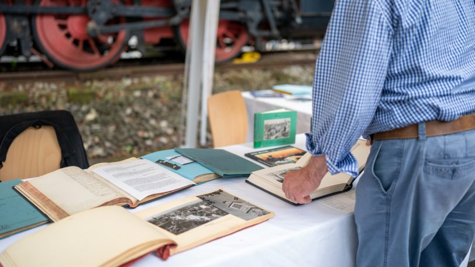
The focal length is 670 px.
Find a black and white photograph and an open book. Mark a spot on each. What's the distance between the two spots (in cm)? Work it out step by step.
Black and white photograph: pixel (186, 217), depth ≈ 196.1 cm
Open book: pixel (100, 186), depth ≈ 210.9 cm
Offset in the image plane ≈ 29.1 cm
Depth offset = 210.9 - 196.1 = 14.8 cm
Straight-line distance = √(offset in the image plane² + depth offset²) = √(29.1² + 14.8²) = 32.6 cm
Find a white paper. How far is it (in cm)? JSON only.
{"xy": [143, 178], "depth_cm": 221.4}
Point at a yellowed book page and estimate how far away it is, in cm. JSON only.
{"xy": [204, 218], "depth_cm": 195.7}
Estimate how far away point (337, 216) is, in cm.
204.1
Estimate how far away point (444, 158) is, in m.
1.88
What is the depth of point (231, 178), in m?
2.33
